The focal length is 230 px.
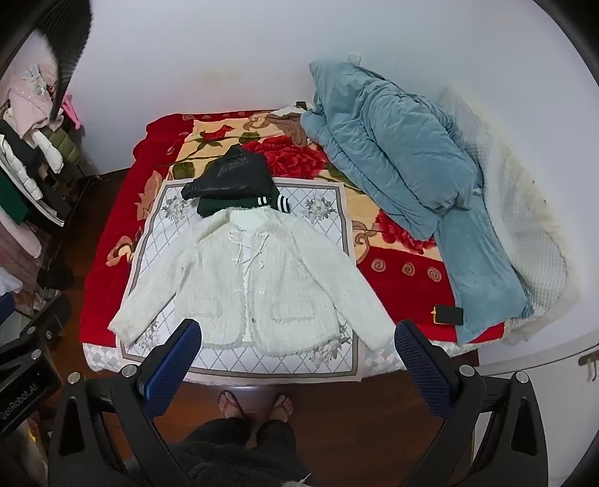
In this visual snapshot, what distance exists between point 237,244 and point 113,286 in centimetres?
51.5

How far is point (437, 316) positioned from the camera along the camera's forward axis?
2.243 feet

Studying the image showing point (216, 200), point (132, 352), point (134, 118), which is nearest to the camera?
point (132, 352)

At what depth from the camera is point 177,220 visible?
81.6cm

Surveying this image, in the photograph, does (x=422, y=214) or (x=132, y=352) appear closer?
(x=132, y=352)

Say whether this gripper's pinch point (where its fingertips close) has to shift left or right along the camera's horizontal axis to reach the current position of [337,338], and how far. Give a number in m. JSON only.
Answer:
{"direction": "right", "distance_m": 0.124}

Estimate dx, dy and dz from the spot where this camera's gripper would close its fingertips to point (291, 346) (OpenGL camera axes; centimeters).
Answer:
(-1.3, -22.8, -49.4)

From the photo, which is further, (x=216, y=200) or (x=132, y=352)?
(x=216, y=200)

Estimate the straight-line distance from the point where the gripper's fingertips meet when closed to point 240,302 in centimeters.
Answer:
58.3

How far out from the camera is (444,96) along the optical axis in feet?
3.283

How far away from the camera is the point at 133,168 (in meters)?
0.932

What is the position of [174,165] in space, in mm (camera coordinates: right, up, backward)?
(-591, 428, -964)

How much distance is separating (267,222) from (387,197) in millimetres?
490

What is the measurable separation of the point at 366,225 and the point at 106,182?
208.3 cm

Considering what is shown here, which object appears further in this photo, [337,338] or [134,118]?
[134,118]

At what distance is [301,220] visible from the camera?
0.815 meters

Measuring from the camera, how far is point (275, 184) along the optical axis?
3.026ft

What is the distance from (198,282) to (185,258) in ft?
0.323

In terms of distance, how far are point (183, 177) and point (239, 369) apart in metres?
0.835

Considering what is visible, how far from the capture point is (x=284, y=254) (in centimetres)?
76.5

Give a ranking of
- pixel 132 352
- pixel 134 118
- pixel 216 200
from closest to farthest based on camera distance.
pixel 132 352 → pixel 216 200 → pixel 134 118

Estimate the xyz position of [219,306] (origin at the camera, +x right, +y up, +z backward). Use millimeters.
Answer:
(-228, -162, -662)

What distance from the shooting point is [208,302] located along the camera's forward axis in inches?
26.25

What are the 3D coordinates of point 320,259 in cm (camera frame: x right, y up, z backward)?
(8.2, -1.9, -75.4)

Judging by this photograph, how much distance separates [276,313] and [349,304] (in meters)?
0.227

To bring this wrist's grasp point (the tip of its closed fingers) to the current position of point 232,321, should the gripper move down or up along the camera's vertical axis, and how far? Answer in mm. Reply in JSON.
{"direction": "down", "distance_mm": 164}

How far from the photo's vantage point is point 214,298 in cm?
67.5
